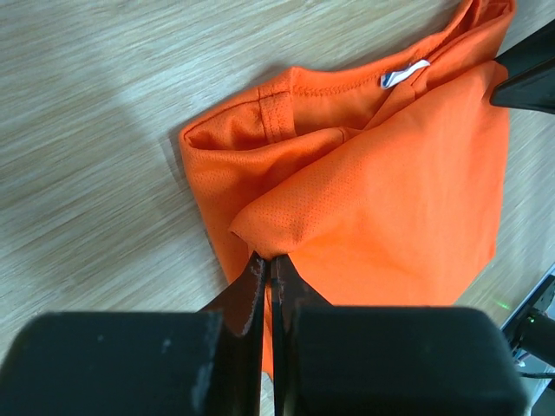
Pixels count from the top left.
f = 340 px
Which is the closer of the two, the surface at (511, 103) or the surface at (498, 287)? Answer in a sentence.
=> The surface at (511, 103) is closer to the camera.
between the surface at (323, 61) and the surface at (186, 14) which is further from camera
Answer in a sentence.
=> The surface at (323, 61), it's more distant.
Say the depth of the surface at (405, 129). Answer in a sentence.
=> It's 0.178 m away.
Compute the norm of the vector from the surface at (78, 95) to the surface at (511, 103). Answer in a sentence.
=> I get 0.247 m.
